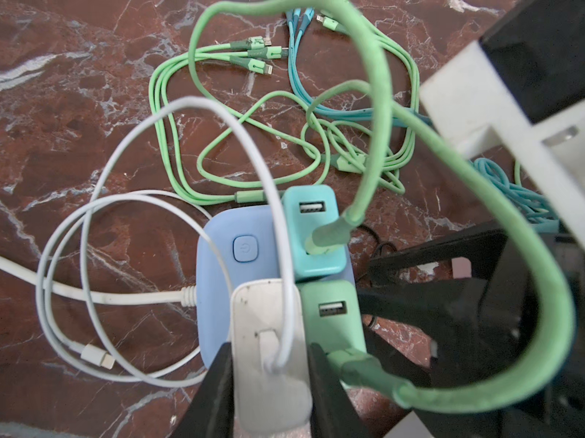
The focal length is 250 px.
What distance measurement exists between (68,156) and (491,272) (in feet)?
0.93

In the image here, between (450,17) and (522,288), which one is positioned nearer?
(522,288)

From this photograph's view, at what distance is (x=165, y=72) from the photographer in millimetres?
205

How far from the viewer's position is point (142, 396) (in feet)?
0.48

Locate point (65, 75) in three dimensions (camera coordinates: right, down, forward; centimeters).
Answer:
(-19.0, -11.2, 19.0)

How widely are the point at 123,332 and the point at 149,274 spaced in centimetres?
3.7

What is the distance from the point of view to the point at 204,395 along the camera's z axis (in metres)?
0.07

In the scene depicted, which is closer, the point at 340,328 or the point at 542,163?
the point at 542,163

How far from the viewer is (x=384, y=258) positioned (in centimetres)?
16.9

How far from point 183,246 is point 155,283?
0.097 feet

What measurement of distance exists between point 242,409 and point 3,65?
30.0cm

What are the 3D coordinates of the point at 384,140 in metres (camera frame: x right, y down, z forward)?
(0.020, -0.016, 0.055)

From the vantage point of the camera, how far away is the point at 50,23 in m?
0.20

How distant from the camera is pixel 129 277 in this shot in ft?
0.53

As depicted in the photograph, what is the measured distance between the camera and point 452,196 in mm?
230

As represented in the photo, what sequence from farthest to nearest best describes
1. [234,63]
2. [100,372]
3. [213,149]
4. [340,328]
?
[234,63] > [213,149] > [100,372] > [340,328]

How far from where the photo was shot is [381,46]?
259 mm

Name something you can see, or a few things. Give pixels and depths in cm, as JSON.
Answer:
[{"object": "pale blue socket", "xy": [220, 280], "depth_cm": 13.8}, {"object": "marble table", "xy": [19, 152], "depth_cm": 16.8}]
